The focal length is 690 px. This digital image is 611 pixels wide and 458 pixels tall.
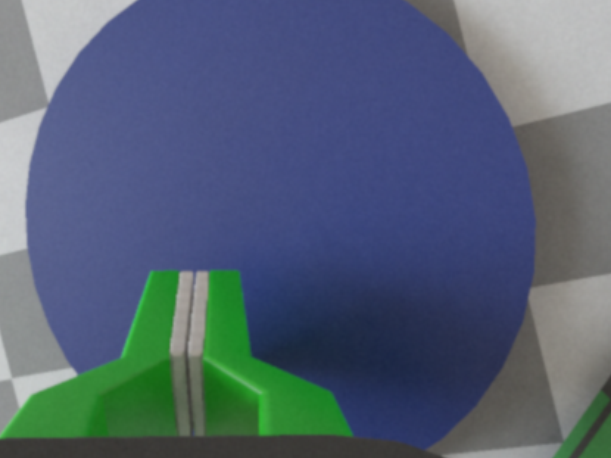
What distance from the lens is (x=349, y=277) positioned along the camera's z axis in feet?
0.42

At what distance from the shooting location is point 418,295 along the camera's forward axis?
0.13m

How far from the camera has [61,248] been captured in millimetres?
143

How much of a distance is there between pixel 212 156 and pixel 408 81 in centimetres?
3.9

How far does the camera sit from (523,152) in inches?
4.81

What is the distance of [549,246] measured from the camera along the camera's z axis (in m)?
0.12

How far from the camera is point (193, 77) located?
0.13 m

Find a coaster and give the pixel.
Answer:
[290,189]

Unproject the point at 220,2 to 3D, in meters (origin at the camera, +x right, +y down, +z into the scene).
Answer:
(-0.016, -0.042, 0.127)

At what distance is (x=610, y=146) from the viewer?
119 mm

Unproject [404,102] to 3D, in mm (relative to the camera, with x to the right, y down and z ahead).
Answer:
(17, -22, 122)

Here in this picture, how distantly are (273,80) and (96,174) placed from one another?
0.04 meters

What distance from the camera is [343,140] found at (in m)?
0.12

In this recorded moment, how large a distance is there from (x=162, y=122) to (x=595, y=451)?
0.313ft
